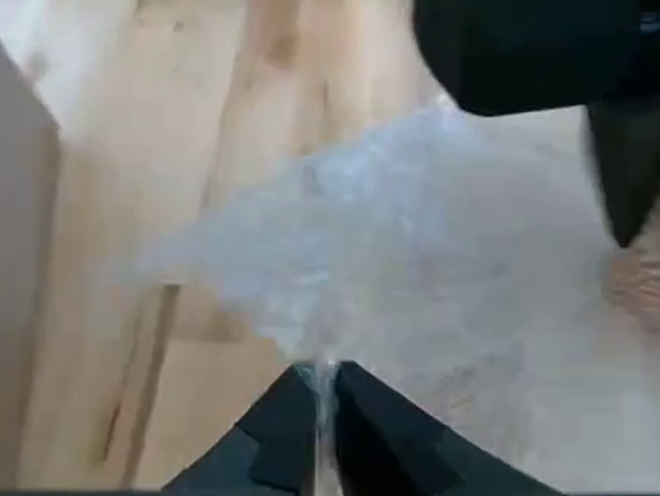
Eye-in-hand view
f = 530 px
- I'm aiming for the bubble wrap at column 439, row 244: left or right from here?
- Right.
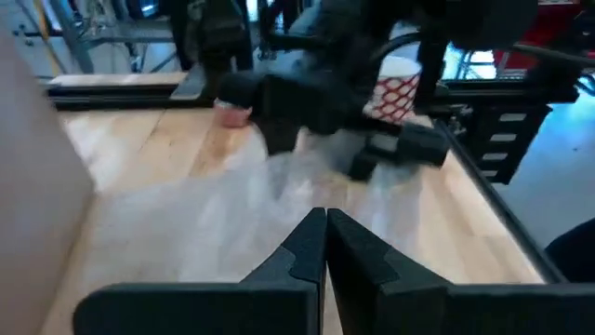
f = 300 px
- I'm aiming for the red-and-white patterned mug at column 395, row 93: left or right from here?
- Right.
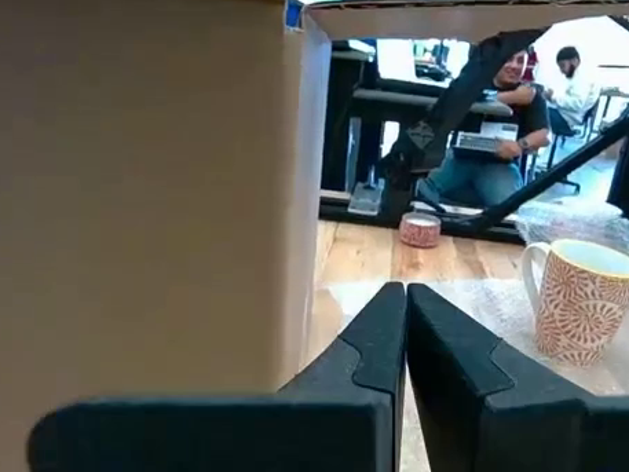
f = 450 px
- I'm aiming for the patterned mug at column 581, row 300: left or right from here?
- Right.
